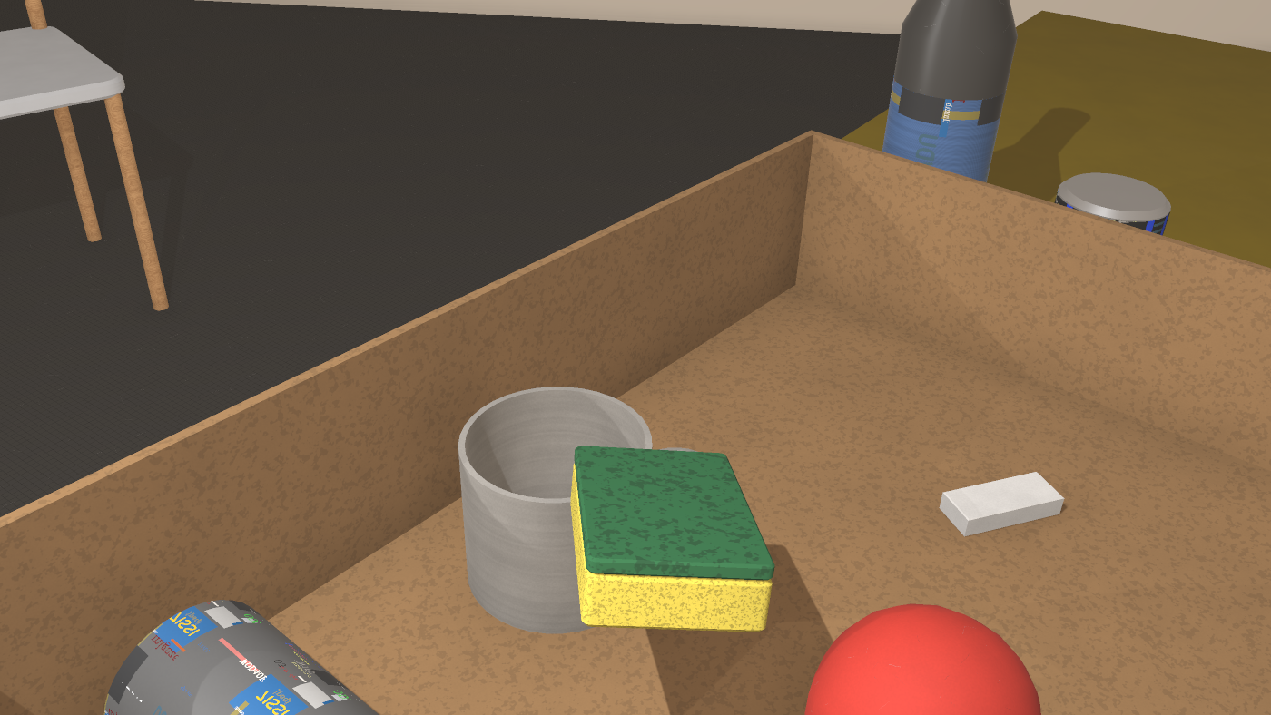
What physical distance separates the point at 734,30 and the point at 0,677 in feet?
12.332

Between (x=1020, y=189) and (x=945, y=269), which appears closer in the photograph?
(x=945, y=269)

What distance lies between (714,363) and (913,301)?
0.149m

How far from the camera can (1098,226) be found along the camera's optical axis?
651mm

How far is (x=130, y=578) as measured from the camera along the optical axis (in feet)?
1.483

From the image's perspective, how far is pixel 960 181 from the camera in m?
0.697

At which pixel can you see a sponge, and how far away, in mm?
(666,542), 393 mm

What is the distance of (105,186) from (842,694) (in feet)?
8.824

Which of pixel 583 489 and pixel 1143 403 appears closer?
pixel 583 489

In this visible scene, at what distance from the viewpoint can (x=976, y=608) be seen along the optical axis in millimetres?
541

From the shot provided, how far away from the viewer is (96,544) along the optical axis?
434 millimetres

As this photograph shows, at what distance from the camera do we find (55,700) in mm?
446

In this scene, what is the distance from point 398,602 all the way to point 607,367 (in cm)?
19.9

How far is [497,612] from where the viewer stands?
52.5 cm

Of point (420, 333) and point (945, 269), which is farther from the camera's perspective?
point (945, 269)

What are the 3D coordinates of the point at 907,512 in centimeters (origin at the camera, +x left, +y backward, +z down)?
(-14.8, -60.1, 8.4)

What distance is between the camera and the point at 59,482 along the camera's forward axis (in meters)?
1.714

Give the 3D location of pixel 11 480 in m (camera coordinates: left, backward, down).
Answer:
(0.969, -1.715, 0.191)
